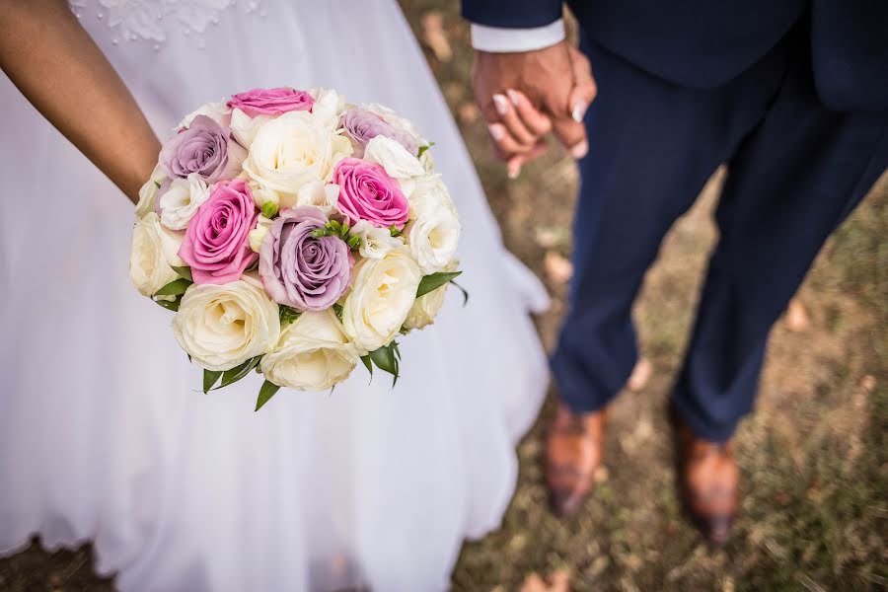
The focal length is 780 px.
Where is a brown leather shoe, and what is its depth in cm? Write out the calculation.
Pixel: (706, 482)
Edge pixels: (673, 410), (724, 543)
Size in pixels = sqrt((724 - 673)^2 + (543 - 410)^2) = 142 px
Real size ≈ 19.2 cm
Depth = focal length * real size / size in pixels = 780 * 19.2 / 142 = 105.5 cm
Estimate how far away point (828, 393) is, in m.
1.175
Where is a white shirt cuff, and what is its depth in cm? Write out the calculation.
Pixel: (516, 37)
Edge pixels: (472, 40), (563, 35)
Size in pixels = sqrt((563 - 472)^2 + (40 - 35)^2) = 91 px
Real size ≈ 8.3 cm
Depth = focal length * real size / size in pixels = 780 * 8.3 / 91 = 71.1 cm
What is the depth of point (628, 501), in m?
1.086
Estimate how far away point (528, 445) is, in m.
1.128
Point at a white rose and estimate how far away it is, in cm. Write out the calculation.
Pixel: (294, 152)
Edge pixels: (244, 166), (346, 138)
Size in pixels = sqrt((346 - 244)^2 + (166 - 138)^2) = 106 px
Real size ≈ 7.3 cm
Depth = focal length * real size / size in pixels = 780 * 7.3 / 106 = 53.7 cm
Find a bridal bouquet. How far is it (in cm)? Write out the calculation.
Pixel: (295, 239)
Edge pixels: (132, 248), (458, 227)
Size in pixels = sqrt((458 - 132)^2 + (248 - 227)^2) = 327 px
Real size ≈ 22.4 cm
Depth = focal length * real size / size in pixels = 780 * 22.4 / 327 = 53.4 cm
